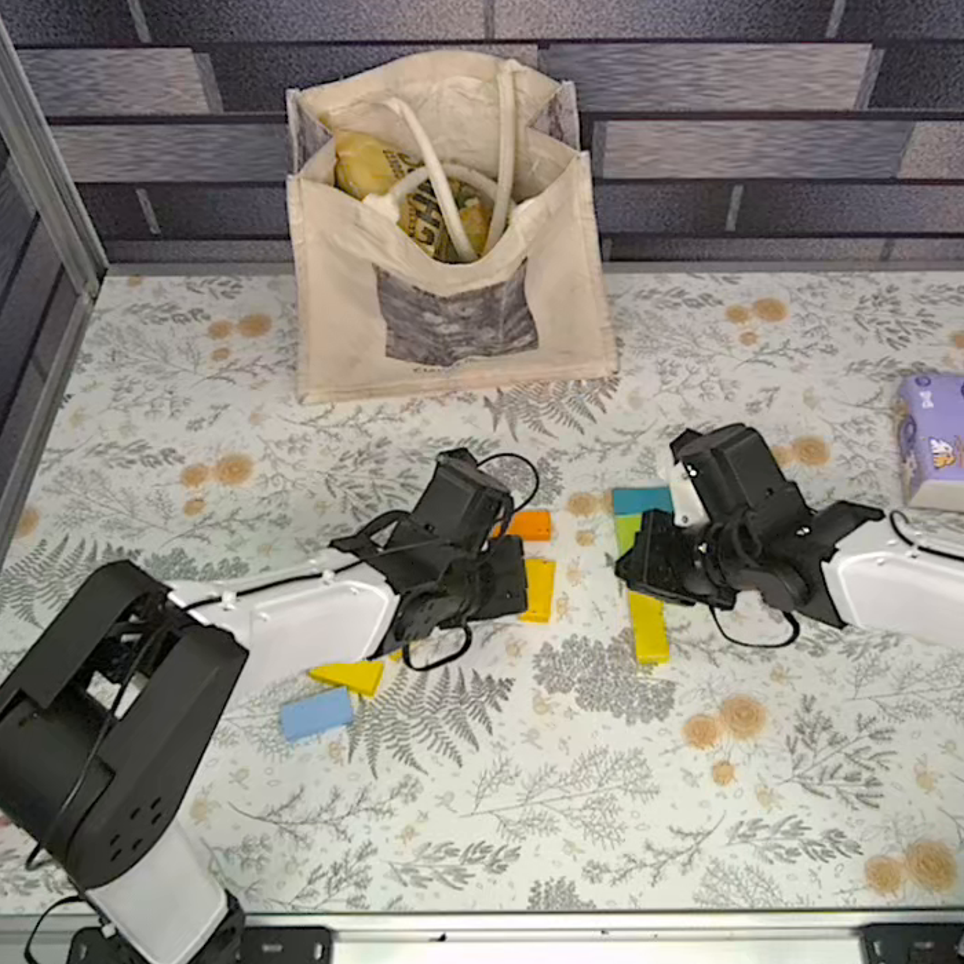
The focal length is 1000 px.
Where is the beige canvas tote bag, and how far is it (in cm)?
(444, 207), 97.5 cm
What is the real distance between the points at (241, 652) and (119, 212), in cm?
85.8
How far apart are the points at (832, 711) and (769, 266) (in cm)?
58.5
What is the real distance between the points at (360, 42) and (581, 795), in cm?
75.8
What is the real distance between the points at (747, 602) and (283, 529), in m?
0.463
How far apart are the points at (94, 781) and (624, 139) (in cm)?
87.0
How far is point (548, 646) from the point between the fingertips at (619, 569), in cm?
9.8
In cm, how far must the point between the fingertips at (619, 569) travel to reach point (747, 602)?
14.0
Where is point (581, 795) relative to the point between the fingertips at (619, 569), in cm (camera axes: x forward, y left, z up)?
-7.3, 3.9, -17.5
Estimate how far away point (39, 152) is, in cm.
109.8
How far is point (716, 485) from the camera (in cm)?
74.6
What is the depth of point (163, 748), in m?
0.463
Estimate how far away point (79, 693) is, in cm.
50.6
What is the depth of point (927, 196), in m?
1.207
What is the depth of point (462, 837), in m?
0.824
